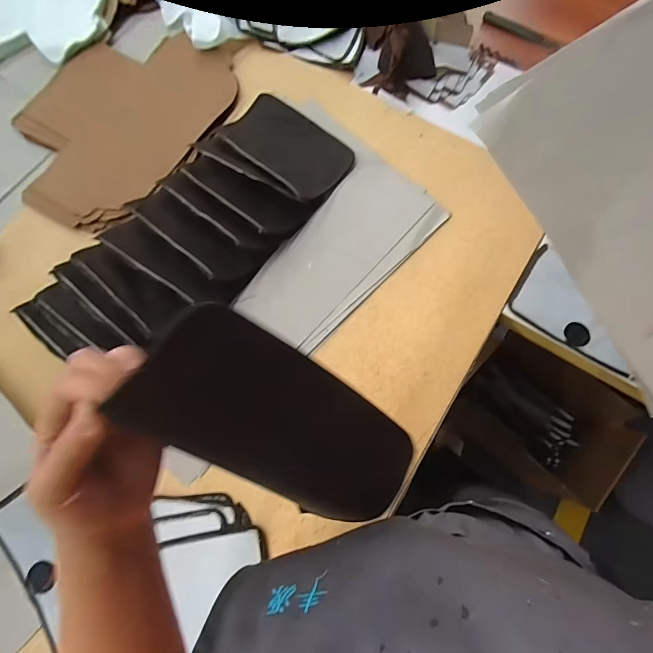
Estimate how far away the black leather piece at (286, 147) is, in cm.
65.5
